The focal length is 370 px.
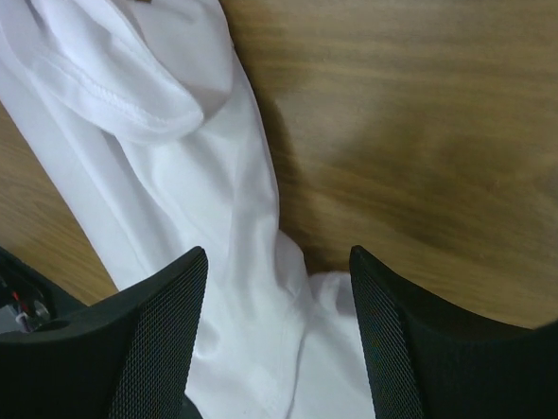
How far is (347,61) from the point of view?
5.62 inches

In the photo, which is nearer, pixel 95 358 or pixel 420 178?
pixel 95 358

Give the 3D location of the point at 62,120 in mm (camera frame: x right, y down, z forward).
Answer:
(-140, -58, 243)

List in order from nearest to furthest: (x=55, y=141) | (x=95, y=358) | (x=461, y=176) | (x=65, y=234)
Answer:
(x=95, y=358) → (x=461, y=176) → (x=55, y=141) → (x=65, y=234)

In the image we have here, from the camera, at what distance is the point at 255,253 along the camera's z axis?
0.189m

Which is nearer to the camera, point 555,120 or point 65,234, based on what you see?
point 555,120

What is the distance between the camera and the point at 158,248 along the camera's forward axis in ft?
0.856

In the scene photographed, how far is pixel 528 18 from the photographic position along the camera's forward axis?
108 millimetres

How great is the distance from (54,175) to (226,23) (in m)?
0.201

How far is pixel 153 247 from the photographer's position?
26.2 centimetres

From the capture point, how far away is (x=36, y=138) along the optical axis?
0.914ft

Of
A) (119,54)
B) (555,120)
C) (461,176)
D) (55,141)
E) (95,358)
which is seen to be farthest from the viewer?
(55,141)

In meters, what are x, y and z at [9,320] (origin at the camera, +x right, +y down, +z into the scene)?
(-0.361, 0.148, 0.506)

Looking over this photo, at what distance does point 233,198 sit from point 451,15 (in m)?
0.122

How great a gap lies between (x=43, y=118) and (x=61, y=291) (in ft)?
0.758

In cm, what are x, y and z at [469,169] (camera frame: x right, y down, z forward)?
(7.1, -1.5, 13.5)

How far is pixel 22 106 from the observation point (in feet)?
0.894

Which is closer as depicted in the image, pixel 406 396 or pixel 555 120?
pixel 406 396

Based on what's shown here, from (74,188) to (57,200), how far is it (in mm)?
64

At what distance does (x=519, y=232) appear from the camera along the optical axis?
0.440 feet

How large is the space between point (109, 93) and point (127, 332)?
11.8 cm

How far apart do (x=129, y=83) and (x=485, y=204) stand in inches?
5.97

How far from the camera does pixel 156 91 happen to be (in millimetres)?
155
